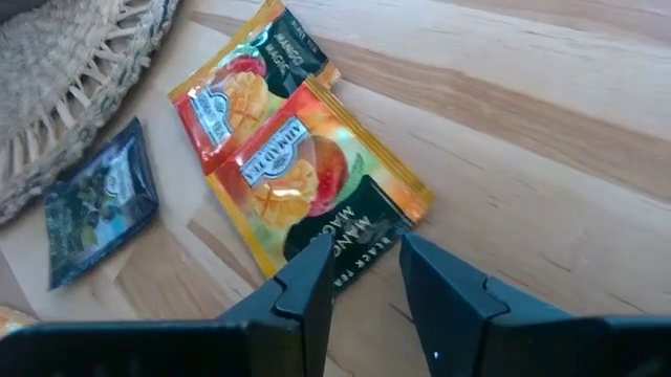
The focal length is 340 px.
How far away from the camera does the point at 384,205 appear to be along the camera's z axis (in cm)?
11.6

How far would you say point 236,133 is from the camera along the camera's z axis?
0.501ft

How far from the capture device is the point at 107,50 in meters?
0.214

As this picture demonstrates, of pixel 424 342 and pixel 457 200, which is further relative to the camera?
pixel 457 200

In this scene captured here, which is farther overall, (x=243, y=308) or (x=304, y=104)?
(x=304, y=104)

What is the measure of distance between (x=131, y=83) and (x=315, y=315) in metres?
0.187

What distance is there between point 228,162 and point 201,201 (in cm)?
2.2

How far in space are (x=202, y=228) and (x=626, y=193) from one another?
150 mm

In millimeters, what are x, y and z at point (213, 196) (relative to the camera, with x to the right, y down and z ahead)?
(-57, 2, 150)

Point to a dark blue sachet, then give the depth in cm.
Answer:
(100, 214), 17.2 cm

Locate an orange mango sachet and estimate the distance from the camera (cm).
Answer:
(305, 178), 13.1 cm

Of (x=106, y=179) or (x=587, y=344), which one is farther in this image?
(x=106, y=179)

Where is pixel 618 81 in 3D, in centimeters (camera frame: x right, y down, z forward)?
(8.2, -3.3, 10.0)

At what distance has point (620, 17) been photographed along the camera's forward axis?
0.343ft

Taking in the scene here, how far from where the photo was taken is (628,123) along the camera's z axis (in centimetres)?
9.6

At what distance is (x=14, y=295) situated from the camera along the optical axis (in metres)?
0.187

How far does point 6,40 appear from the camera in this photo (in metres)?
0.278

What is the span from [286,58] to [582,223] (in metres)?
0.129

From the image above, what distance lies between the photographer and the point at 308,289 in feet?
0.223
